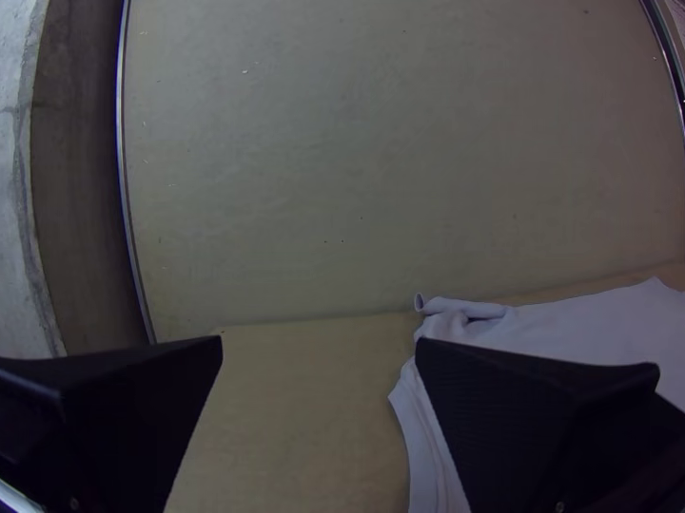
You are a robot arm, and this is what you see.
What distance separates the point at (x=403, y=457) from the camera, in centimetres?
22.2
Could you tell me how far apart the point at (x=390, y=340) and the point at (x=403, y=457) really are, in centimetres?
21.1
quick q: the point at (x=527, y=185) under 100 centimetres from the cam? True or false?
True
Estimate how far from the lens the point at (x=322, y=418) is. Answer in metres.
0.280
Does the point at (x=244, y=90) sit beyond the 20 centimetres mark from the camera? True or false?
True
